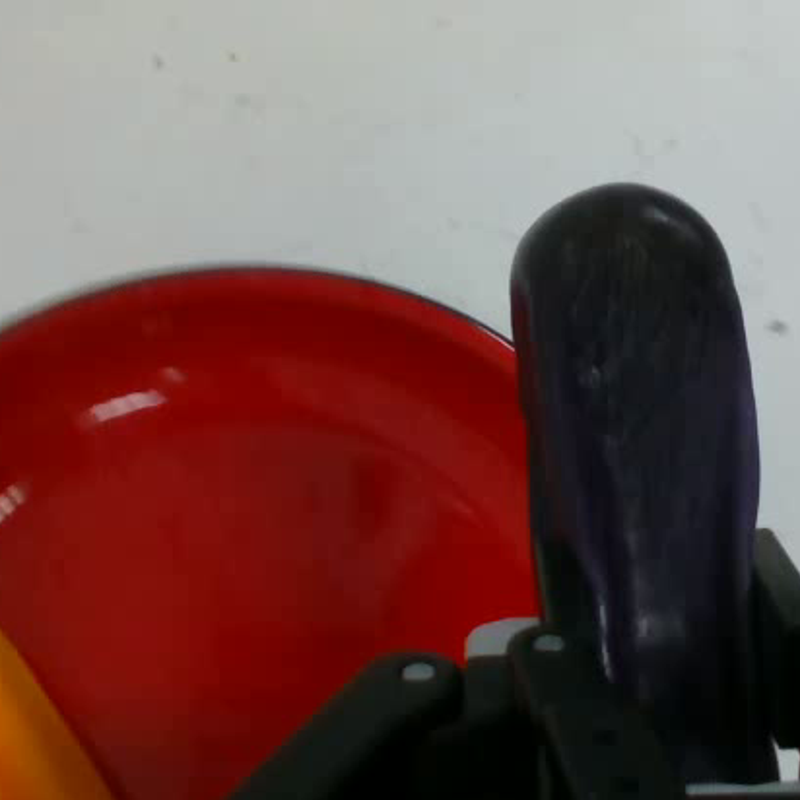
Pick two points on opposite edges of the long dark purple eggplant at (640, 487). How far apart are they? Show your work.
Physical size ≈ 3.5 cm
Endpoints: (531, 498), (757, 476)
Size in pixels = √((757 - 531)² + (498 - 476)²) = 227 px
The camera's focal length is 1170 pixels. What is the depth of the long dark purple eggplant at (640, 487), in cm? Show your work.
Distance from the camera = focal length · physical size / size in pixels = 1170 · 3.5 / 227 = 18.0 cm
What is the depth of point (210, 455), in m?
0.33
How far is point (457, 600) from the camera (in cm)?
32.4
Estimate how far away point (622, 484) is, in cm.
17.6
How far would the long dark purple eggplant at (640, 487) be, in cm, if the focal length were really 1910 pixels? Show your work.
Distance from the camera = focal length · physical size / size in pixels = 1910 · 3.5 / 227 = 29.4 cm
